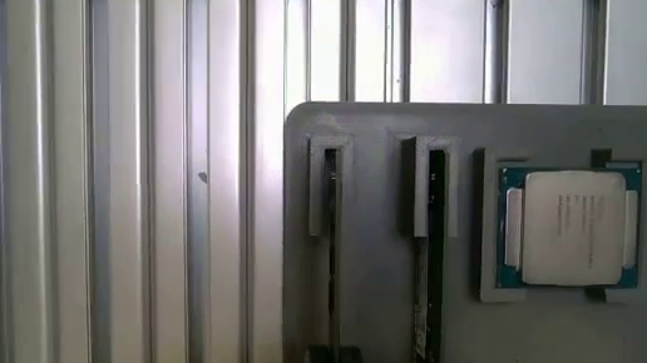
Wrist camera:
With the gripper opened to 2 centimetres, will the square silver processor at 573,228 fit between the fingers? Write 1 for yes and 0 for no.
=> 0
